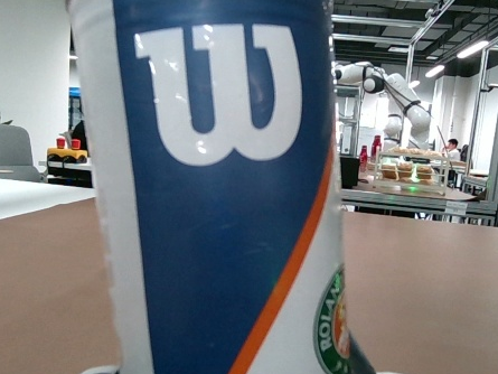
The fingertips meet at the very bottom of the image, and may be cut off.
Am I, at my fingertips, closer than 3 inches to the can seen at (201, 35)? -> Nope.
